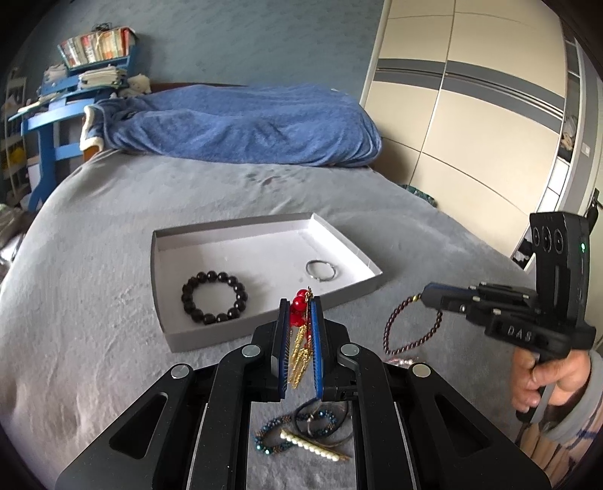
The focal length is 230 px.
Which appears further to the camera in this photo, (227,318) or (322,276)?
(322,276)

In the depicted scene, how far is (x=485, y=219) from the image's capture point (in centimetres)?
100.9

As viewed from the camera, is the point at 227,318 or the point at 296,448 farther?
the point at 227,318

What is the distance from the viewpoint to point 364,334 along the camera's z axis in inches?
10.49

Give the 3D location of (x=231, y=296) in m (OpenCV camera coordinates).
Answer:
(-0.085, 0.058, 0.272)

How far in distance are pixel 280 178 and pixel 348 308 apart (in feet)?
1.754

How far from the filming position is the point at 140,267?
0.893 feet

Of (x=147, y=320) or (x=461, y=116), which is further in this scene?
(x=461, y=116)

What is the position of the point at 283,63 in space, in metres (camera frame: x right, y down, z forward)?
(-0.139, -1.396, 1.332)

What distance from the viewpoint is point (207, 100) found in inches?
34.76

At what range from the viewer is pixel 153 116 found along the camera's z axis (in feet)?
2.259

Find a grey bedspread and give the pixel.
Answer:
[94, 302]

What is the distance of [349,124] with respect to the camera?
95.3 cm

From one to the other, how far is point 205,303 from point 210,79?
5.439 ft

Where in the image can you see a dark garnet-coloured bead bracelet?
[407, 328]

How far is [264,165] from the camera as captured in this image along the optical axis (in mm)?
872

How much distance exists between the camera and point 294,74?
141.9cm

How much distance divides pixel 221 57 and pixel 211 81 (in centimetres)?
20.5

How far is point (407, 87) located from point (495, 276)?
5.270ft
